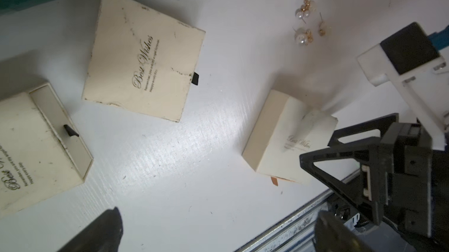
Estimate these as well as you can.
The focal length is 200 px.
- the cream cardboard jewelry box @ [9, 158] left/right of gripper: Left.
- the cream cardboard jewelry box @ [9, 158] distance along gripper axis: 5 cm.
